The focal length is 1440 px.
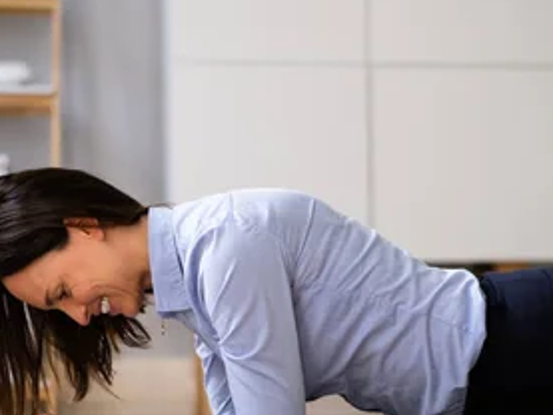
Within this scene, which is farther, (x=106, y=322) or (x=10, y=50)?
(x=10, y=50)

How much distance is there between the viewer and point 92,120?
485 centimetres

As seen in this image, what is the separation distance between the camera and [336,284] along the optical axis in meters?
1.91

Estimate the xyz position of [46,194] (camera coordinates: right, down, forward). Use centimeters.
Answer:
(-29, -2, 186)

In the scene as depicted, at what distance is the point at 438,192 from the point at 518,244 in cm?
29

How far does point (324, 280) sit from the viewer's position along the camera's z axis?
191cm

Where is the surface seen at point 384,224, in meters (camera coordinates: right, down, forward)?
(0.33, 0.05, 4.35)

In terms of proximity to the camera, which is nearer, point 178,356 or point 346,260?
point 346,260

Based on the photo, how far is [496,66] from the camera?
14.5ft

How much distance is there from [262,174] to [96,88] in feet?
2.67

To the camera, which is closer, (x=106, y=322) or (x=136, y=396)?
(x=106, y=322)

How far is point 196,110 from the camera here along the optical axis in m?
4.33

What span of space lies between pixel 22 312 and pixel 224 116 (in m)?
2.38

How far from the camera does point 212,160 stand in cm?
433

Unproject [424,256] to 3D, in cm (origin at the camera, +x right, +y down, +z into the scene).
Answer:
(45, 15, 436)

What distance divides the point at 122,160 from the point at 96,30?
44 centimetres

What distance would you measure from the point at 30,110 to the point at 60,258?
2994 millimetres

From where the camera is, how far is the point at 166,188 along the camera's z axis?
4736 millimetres

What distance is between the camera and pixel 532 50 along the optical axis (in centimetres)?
444

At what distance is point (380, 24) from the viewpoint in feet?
14.5

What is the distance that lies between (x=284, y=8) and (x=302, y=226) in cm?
256
